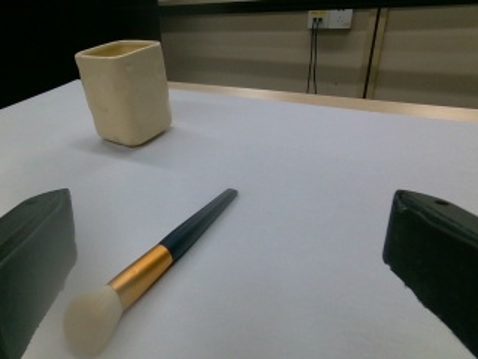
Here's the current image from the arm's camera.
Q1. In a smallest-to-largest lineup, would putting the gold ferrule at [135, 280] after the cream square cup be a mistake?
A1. yes

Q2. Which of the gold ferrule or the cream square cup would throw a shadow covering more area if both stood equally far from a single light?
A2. the cream square cup

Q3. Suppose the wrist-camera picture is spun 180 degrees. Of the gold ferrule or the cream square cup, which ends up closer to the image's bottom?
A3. the cream square cup

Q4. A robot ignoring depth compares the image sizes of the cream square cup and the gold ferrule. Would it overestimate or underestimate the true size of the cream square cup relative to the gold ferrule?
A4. underestimate

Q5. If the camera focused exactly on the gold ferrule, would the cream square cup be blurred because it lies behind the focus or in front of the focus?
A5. behind the focus

